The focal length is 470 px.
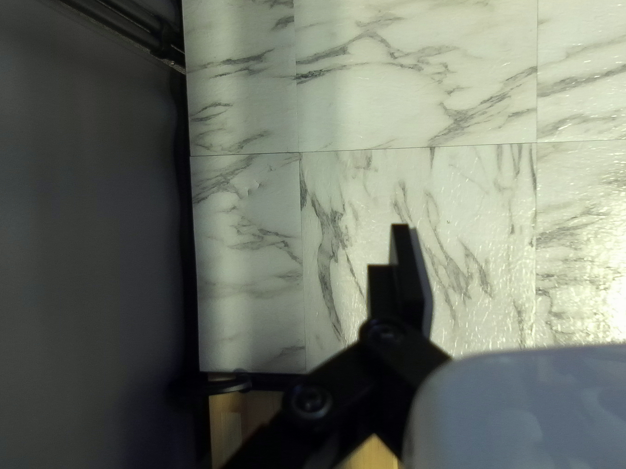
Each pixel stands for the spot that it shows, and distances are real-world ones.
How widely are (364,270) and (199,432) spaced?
1.155 ft

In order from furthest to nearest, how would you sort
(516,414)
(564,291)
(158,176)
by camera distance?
(158,176) > (564,291) > (516,414)

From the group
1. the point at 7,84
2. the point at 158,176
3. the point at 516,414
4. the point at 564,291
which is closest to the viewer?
the point at 516,414

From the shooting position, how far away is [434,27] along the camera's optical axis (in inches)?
23.36

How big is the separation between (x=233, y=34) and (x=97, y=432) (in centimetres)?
52.1

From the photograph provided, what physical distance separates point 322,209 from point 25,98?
34.4cm

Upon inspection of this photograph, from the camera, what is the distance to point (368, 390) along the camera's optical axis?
94mm

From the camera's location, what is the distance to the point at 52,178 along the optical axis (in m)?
0.478

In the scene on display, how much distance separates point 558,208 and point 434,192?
15.6 cm

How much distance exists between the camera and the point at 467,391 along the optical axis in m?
0.069

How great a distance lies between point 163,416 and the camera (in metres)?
0.656

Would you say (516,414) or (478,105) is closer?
(516,414)

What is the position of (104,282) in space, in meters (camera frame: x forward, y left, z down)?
(0.546, 0.233, 0.055)

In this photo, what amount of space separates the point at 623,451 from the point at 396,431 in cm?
5.3

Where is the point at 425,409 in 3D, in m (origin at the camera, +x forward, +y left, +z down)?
(0.070, -0.017, 0.027)

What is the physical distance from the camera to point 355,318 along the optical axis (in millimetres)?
640

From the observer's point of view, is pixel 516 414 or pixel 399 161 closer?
pixel 516 414

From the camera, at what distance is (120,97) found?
57.5cm

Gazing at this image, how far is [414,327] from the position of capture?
106 millimetres

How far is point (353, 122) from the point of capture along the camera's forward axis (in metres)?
0.624

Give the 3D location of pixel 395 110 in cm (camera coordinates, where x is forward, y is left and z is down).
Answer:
(61.1, -10.9, -16.2)

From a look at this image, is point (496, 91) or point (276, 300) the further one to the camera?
point (276, 300)

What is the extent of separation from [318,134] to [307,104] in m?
0.042
